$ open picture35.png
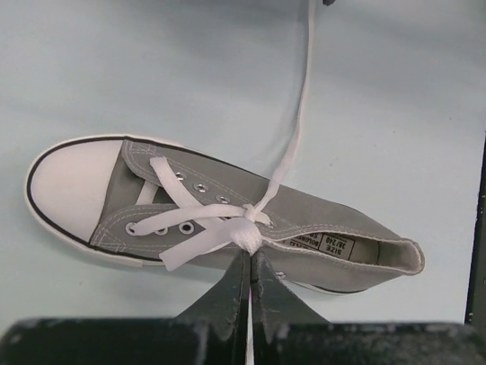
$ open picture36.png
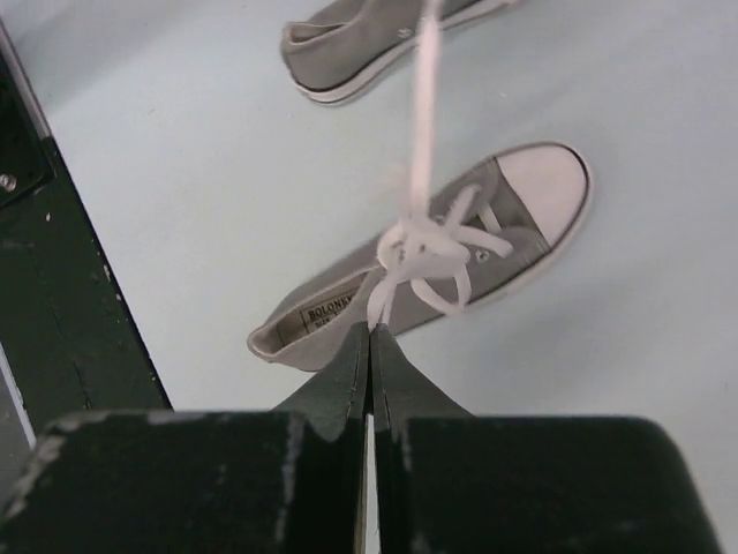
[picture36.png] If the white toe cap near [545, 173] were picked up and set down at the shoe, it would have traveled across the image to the left.
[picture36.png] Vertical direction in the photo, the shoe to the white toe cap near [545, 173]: down.
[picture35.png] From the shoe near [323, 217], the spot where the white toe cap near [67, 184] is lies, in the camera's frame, 16 cm left, 2 cm up and 1 cm back.
